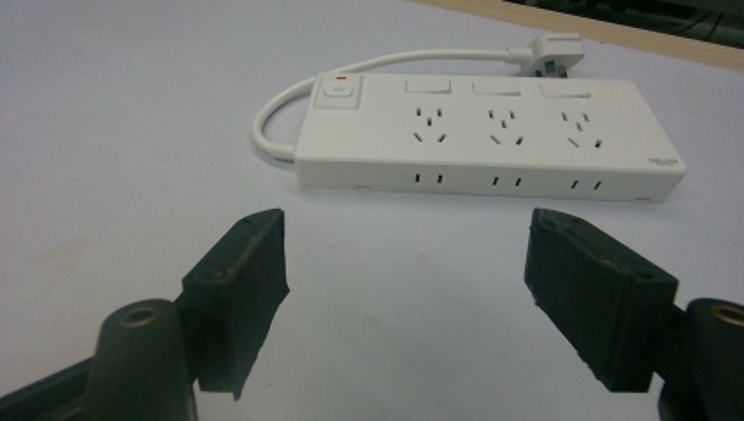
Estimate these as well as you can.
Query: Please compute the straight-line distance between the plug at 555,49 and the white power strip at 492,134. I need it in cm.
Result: Roughly 9.9 centimetres in a straight line.
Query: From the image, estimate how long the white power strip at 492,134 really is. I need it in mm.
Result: 251 millimetres, roughly.
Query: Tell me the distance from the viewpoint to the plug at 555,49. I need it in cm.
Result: 26.4 centimetres from the camera.
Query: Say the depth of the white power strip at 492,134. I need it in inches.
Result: 8.7 inches or so.
